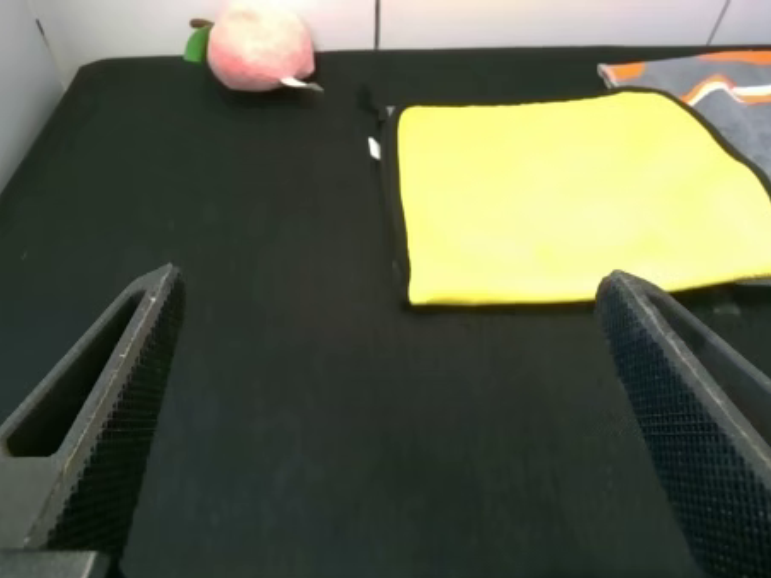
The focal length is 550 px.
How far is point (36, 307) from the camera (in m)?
0.404
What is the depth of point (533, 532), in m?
0.292
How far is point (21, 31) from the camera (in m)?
0.585
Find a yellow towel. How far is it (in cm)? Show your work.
Position in the image: (562, 193)
Endpoints: (403, 211), (761, 184)
Size in the image = √((761 − 403)² + (211 − 184)²) = 359 px
Real size ≈ 28.3 cm
Depth = focal length × real size ÷ size in the image = 550 × 28.3 ÷ 359 = 43.4 cm
